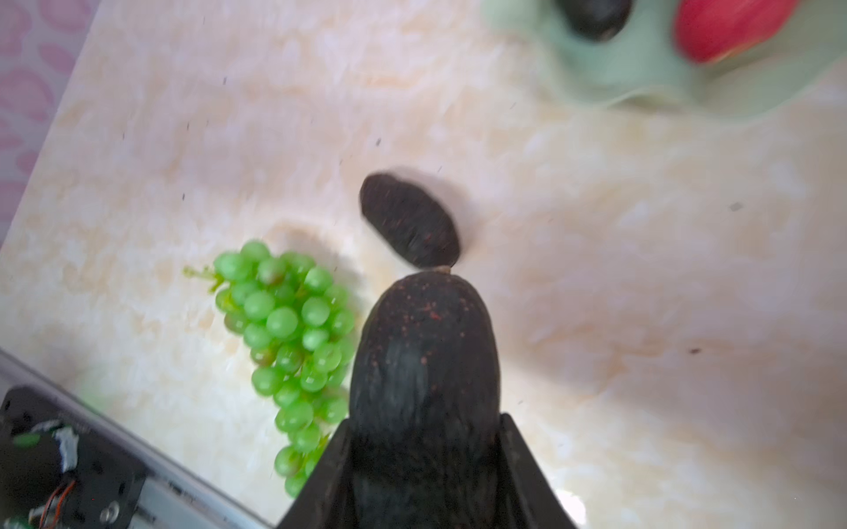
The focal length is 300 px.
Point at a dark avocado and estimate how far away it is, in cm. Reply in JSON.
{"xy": [407, 215], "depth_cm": 19.2}
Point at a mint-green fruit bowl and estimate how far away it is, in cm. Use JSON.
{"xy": [633, 67], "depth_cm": 21.2}
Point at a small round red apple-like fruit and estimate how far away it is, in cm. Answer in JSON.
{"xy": [719, 28], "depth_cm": 17.5}
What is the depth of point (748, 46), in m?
0.177
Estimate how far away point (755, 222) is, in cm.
18.5
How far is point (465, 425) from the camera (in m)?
0.074
